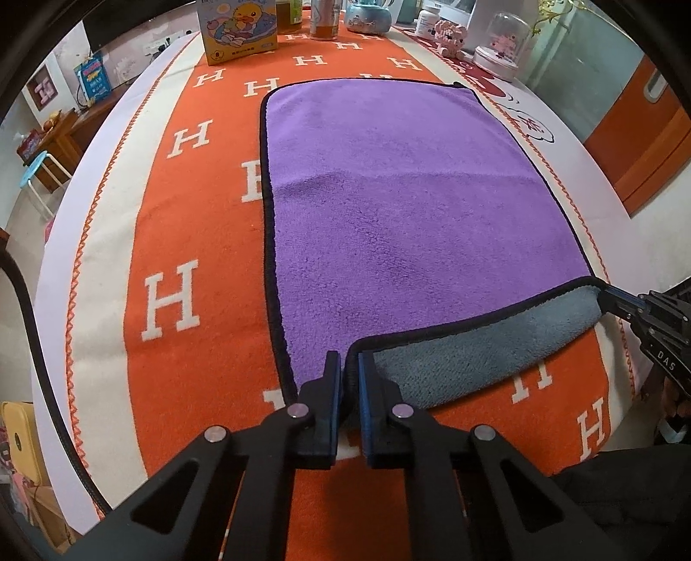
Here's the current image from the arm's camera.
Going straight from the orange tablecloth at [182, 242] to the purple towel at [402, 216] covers 157 millimetres.
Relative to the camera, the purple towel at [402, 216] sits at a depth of 176 millimetres.
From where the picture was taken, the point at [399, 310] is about 152 millimetres away.
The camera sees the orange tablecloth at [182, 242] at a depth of 162 millimetres.
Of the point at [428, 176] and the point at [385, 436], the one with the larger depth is the point at [428, 176].
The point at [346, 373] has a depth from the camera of 113 millimetres.
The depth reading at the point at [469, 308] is 157 millimetres.
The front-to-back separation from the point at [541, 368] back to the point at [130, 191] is 27 millimetres.
